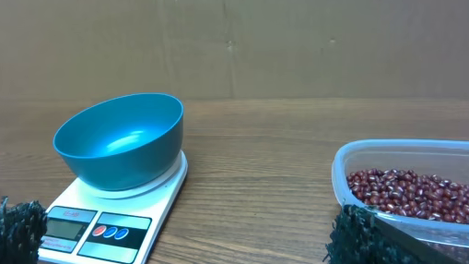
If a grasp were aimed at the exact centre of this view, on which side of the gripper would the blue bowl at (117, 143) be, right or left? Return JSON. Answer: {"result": "left"}
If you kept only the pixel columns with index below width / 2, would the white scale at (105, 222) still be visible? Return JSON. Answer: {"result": "yes"}
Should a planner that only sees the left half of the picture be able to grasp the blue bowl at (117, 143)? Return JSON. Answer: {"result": "yes"}
